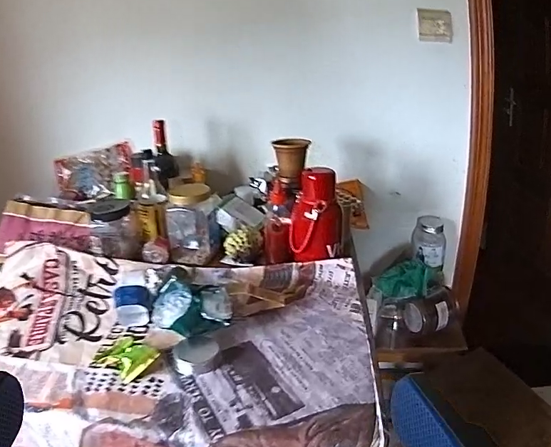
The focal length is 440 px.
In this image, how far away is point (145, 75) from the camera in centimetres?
105.6

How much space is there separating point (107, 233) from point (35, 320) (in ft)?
0.75

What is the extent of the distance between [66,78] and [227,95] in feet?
1.47

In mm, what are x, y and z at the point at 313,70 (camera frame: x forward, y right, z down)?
(1038, 101, -376)

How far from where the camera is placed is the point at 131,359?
23.14 inches

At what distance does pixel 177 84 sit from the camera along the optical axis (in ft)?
3.49

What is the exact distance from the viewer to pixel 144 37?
1.01 metres

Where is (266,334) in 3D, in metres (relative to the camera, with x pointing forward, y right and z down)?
(0.681, -0.011, 0.175)

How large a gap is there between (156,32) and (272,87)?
32.7cm

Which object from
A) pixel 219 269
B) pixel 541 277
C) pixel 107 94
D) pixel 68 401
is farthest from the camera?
pixel 541 277

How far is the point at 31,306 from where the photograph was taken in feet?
2.46

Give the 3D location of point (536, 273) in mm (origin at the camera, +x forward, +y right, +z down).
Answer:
(1802, 1247, 208)

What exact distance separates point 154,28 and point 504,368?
1.20 metres

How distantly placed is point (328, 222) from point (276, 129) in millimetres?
390

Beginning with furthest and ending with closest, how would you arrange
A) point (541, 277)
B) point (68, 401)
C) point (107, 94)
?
1. point (541, 277)
2. point (107, 94)
3. point (68, 401)

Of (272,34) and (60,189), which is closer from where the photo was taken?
(272,34)

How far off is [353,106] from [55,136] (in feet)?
2.69

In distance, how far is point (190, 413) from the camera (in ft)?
1.71

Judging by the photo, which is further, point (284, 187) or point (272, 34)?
point (272, 34)

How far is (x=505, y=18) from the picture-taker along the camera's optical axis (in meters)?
1.70

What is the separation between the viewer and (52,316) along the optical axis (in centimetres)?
72.1

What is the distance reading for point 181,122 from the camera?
3.620 feet

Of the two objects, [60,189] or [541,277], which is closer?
[60,189]
